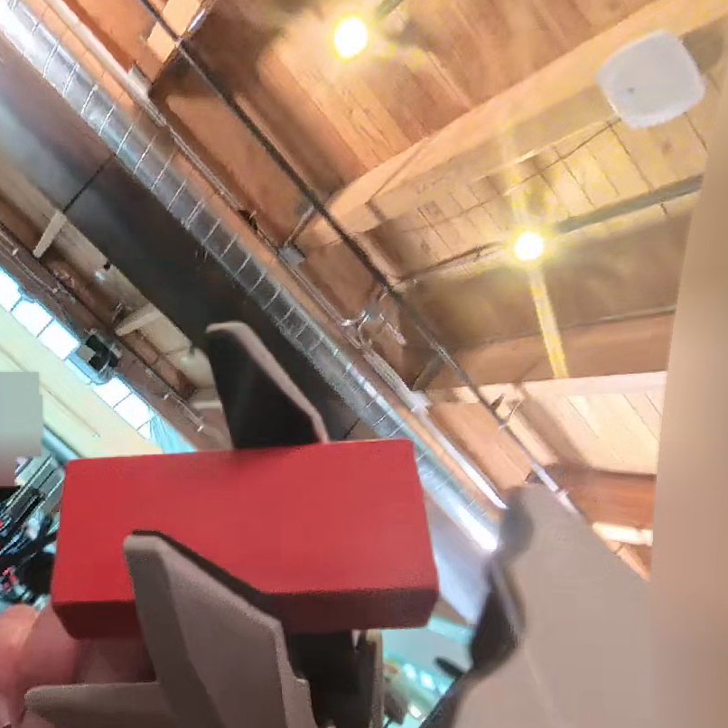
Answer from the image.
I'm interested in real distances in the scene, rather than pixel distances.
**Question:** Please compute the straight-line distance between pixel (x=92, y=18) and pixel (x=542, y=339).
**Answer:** Estimated: 3.0 m.

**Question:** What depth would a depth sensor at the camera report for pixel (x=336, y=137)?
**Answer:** Its depth is about 4.2 m.

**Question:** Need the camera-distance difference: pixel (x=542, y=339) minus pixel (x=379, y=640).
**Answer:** 4.3 m farther.

